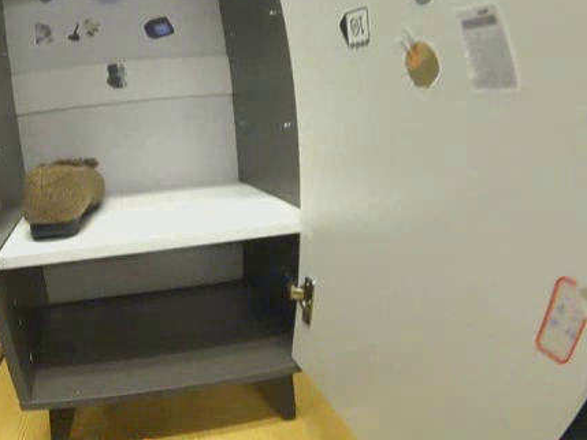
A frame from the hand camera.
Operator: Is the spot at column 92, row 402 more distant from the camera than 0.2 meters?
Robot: yes
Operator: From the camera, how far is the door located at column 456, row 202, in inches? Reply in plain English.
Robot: The door located at column 456, row 202 appears at a camera distance of 11.2 inches.
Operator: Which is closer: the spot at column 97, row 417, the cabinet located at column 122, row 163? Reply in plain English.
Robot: Out of the spot at column 97, row 417 and the cabinet located at column 122, row 163, closest to the camera is the spot at column 97, row 417.
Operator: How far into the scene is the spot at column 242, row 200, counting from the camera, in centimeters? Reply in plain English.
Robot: The spot at column 242, row 200 is at a depth of 59.0 centimeters.
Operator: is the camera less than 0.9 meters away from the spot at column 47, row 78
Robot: yes
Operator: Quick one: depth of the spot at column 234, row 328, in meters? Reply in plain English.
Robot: The spot at column 234, row 328 appears at a camera distance of 0.592 meters.
